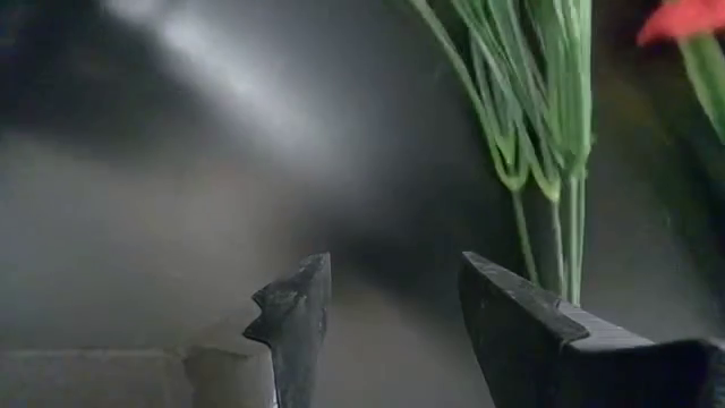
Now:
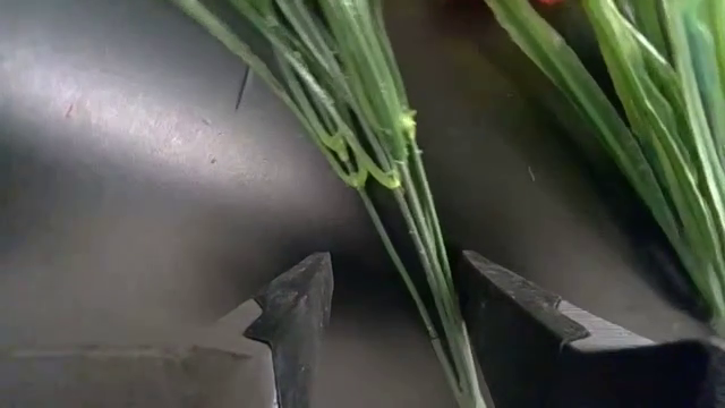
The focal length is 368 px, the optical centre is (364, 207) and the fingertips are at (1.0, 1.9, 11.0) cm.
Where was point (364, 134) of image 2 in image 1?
[538, 143]
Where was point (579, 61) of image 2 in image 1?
out of view
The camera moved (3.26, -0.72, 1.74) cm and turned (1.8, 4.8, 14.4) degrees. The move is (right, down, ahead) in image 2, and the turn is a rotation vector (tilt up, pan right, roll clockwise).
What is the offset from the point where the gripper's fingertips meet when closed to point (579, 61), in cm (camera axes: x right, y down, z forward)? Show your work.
Match in image 1: out of view, so can't triangulate
Depth by eye ~ 9.2 cm
Right of the camera = (x - centre x) * depth / focal length = (579 - 364) * 9.2 / 368 = 5.4 cm
Down from the camera = (y - centre y) * depth / focal length = (61 - 207) * 9.2 / 368 = -3.6 cm
From the fingertips = (right, down, depth) - fingertips = (5.4, -3.6, 9.2) - (1.0, 1.9, 11.0) = (4.4, -5.5, -1.8) cm
Would the fingertips close on that exact spot? no
